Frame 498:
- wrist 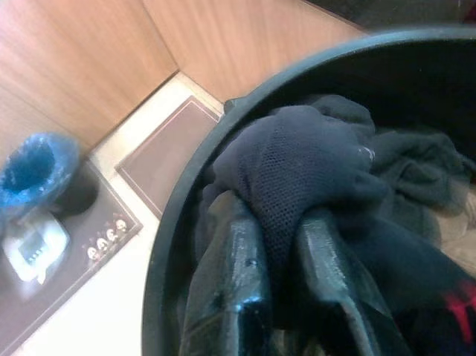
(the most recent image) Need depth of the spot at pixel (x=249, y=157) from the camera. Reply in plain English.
Depth: 0.083 m.
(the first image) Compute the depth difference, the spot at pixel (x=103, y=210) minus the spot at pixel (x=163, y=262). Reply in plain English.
0.842 m more distance.
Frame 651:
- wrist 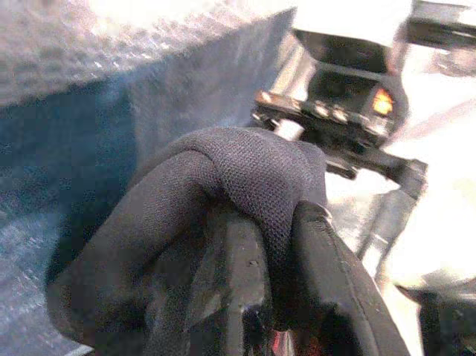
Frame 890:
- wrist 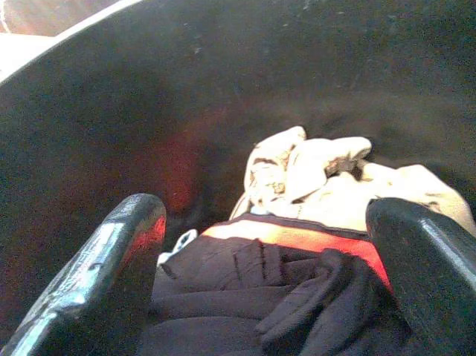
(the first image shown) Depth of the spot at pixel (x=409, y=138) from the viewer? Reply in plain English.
Approximately 0.223 m.
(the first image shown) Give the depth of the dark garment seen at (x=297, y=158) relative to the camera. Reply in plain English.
0.077 m from the camera.
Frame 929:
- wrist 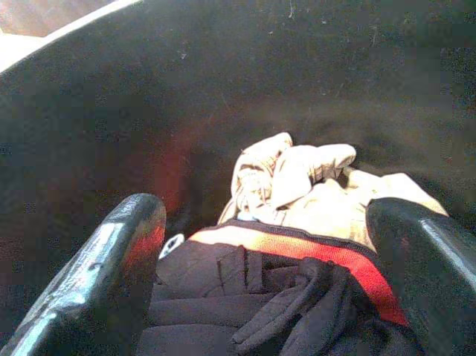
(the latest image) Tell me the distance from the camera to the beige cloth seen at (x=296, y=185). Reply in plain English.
The beige cloth seen at (x=296, y=185) sits about 0.243 m away.
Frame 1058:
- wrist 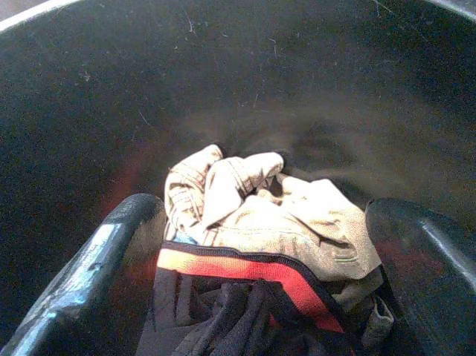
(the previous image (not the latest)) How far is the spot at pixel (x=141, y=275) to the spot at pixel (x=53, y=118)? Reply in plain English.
0.177 m or so.
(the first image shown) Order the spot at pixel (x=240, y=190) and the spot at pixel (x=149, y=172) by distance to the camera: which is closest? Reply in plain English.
The spot at pixel (x=240, y=190), it seems.
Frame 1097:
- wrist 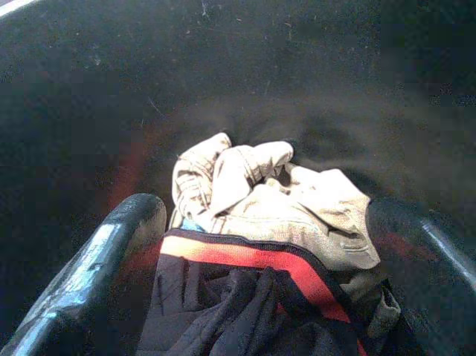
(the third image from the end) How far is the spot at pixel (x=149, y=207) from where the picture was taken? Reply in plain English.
Approximately 0.088 m.
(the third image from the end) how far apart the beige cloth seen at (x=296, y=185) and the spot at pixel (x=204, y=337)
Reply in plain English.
Estimated: 0.131 m.
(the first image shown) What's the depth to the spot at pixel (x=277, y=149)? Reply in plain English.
About 0.080 m from the camera.
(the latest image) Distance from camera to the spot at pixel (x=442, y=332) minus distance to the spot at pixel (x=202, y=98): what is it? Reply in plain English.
Approximately -0.162 m.
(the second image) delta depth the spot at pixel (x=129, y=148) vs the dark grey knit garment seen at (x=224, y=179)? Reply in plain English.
About 0.177 m further away.
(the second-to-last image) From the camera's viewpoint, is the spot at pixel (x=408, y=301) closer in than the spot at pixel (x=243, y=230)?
yes
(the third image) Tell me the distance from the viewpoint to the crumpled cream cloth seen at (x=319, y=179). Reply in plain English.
0.242 m.
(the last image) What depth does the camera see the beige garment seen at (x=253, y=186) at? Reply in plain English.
0.245 m.
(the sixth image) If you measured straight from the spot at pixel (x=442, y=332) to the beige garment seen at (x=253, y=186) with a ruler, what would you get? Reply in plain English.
It's about 0.182 m.
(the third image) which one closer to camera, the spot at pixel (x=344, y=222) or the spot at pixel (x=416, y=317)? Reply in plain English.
The spot at pixel (x=416, y=317), I think.
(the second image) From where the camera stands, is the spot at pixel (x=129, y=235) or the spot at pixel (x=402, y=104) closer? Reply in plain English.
The spot at pixel (x=129, y=235) is nearer.
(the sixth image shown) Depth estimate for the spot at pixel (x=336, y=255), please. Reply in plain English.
Maybe 0.212 m.
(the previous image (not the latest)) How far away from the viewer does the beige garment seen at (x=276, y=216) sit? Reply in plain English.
Maybe 0.233 m.
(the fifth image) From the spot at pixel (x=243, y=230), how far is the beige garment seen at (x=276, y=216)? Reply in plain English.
Straight line: 0.028 m.
